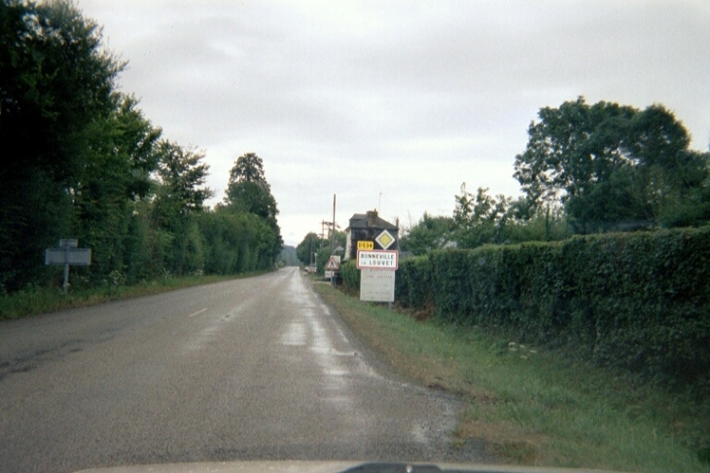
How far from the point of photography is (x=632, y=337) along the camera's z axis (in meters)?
9.72

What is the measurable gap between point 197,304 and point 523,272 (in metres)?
15.8

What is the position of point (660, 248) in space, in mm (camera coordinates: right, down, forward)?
(4061, 161, 9133)

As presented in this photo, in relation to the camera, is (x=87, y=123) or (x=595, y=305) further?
(x=87, y=123)

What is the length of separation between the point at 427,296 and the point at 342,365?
1267cm

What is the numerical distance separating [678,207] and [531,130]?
43.7 feet

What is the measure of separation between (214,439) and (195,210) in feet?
172

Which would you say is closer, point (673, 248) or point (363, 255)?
point (673, 248)

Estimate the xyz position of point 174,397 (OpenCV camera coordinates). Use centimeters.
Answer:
(-222, 198, 848)

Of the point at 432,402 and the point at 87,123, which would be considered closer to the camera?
the point at 432,402

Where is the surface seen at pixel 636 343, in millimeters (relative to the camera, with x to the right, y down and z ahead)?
(3933, 1488, 9609)

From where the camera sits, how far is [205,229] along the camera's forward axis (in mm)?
67688

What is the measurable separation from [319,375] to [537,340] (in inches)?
196

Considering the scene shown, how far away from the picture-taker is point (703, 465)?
6.18 m

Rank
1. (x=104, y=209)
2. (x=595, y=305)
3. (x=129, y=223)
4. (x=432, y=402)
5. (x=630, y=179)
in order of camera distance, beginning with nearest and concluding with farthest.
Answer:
(x=432, y=402) < (x=595, y=305) < (x=630, y=179) < (x=104, y=209) < (x=129, y=223)

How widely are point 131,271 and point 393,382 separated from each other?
29.8m

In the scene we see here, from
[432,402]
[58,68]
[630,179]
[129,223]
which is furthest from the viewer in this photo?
[129,223]

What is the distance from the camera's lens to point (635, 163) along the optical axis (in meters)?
26.6

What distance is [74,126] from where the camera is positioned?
22.5 metres

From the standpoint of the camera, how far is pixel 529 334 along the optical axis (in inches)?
549

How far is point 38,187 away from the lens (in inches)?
898

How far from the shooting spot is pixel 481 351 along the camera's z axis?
14211mm

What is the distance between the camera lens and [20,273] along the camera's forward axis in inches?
934
